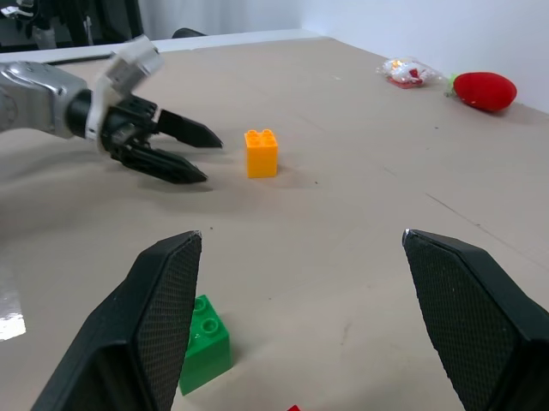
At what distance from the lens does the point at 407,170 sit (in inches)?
14.79

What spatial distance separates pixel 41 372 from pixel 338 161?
1.041 feet

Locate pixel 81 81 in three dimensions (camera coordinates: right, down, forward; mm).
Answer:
(-179, -116, 319)

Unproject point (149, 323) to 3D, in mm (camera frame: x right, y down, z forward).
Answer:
(-22, 22, 62)

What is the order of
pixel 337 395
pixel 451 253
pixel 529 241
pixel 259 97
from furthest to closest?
pixel 259 97 → pixel 529 241 → pixel 337 395 → pixel 451 253

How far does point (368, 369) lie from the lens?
0.639 feet

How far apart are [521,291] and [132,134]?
30.6 cm

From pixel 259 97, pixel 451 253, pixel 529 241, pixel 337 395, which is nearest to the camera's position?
pixel 451 253

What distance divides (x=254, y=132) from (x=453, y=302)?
0.292 meters

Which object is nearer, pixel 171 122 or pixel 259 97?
pixel 171 122

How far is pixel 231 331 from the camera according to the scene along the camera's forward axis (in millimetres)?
213

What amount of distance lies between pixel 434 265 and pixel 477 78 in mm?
610

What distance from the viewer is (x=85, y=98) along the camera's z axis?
12.18 inches

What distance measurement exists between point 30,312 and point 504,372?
0.256m

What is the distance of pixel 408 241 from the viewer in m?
0.101

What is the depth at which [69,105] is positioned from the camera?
305 millimetres

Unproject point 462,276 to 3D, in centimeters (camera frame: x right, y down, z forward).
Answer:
(4.1, 1.5, 7.2)

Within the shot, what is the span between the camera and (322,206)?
31.8cm

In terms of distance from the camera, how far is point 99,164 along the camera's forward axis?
1.172ft

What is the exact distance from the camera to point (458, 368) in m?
0.074

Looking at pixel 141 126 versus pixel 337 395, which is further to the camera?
pixel 141 126

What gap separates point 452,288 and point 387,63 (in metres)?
0.678

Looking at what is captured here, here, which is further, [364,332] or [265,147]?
[265,147]
